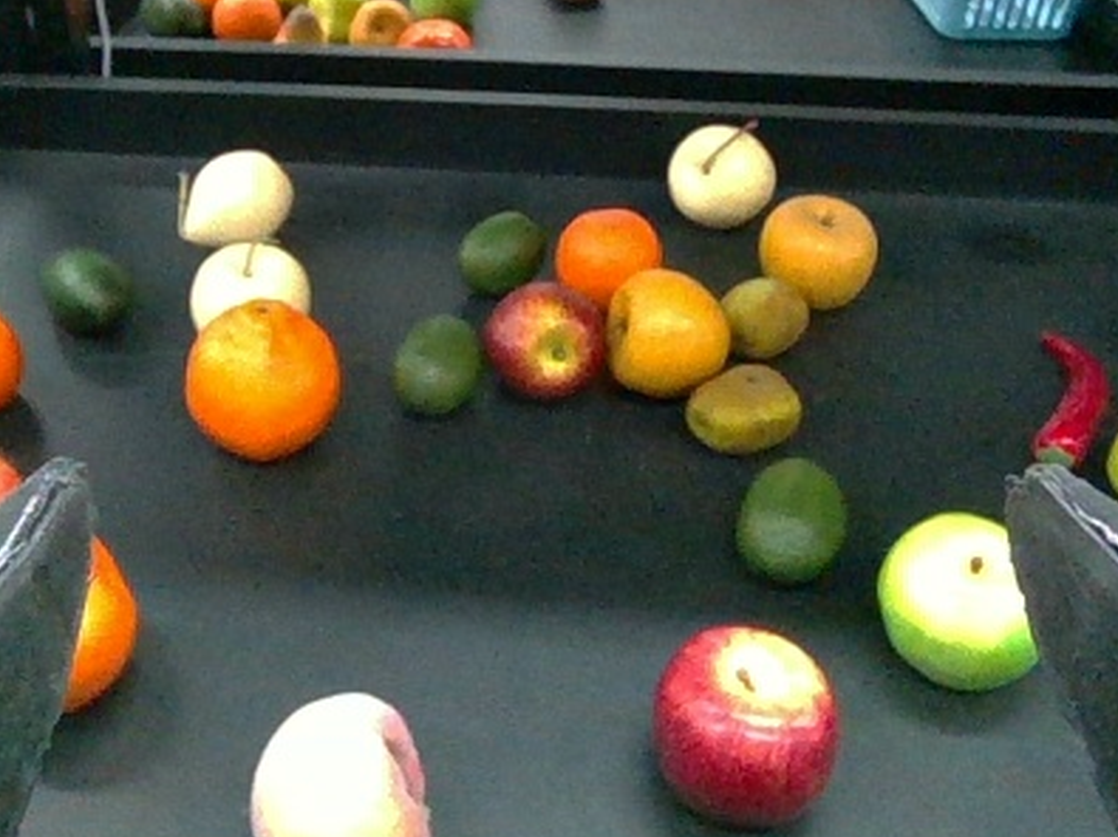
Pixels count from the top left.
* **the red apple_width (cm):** 8.1
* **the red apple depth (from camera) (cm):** 49.0
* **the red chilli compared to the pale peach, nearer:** pale peach
